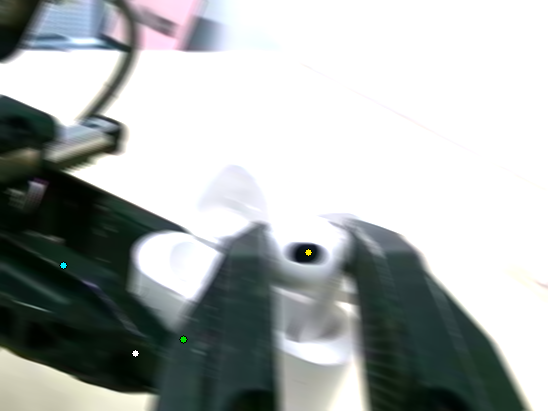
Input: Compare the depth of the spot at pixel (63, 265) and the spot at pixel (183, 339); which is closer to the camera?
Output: The spot at pixel (183, 339)
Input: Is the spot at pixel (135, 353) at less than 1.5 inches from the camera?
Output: No
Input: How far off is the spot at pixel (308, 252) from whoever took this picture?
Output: 3.6 inches
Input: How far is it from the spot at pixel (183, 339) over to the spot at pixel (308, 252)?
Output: 1.3 inches
